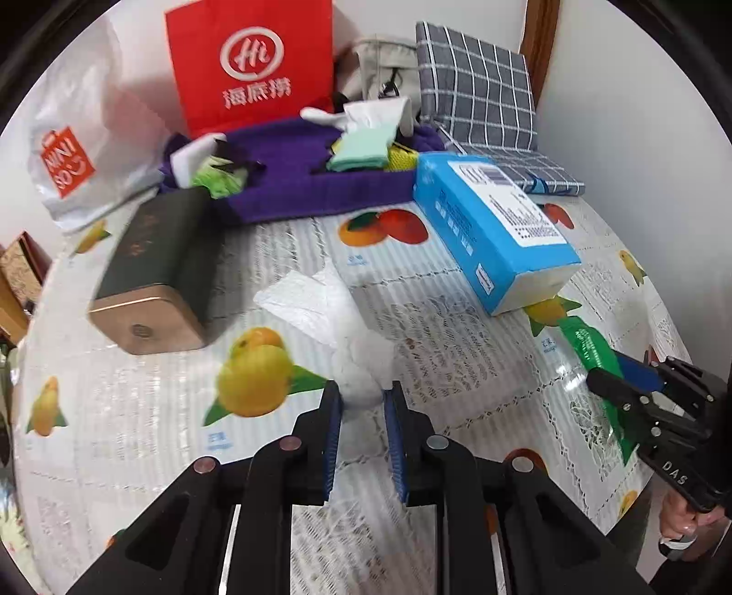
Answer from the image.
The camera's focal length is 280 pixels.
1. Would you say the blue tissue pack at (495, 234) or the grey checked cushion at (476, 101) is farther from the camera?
grey checked cushion
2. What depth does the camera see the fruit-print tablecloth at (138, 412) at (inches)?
5.5
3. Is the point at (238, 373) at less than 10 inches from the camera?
yep
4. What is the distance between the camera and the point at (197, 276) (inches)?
6.8
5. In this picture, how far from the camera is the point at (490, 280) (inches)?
7.5
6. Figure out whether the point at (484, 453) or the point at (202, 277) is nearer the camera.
point at (484, 453)
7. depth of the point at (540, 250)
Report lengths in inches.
6.9
